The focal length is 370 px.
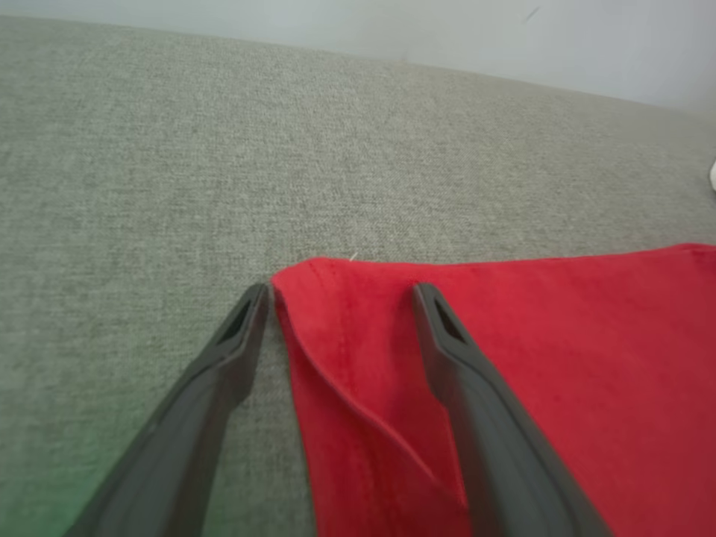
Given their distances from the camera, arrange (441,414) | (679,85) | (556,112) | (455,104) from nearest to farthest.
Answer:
(441,414) → (455,104) → (556,112) → (679,85)

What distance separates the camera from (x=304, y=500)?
0.075m

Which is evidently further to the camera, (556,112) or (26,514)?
(556,112)

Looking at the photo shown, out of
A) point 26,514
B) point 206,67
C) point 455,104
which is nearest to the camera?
point 26,514

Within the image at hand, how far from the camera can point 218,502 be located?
71 millimetres

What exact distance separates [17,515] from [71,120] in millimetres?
114

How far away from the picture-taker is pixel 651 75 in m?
0.449

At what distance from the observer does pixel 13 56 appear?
0.420 ft

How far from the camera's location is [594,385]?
0.344 feet

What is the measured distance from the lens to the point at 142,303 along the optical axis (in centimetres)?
8.6

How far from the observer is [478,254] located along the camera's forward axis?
0.126 metres

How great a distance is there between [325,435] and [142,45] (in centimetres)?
18.2

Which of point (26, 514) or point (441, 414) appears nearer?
point (26, 514)

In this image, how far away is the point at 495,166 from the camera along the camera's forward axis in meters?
0.161

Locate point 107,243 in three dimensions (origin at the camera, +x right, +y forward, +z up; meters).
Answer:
(-0.067, 0.092, 0.007)

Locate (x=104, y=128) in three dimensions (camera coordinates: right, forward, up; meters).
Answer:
(-0.085, 0.114, 0.047)

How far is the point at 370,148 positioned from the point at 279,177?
0.042 meters

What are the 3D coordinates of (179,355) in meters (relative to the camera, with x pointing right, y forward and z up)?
(-0.041, 0.082, -0.020)

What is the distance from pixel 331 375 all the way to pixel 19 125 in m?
0.127

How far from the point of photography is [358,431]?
0.274ft

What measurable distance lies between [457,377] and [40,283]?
0.098 m

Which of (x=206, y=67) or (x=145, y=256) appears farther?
(x=206, y=67)

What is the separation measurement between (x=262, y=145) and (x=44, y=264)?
2.99 inches
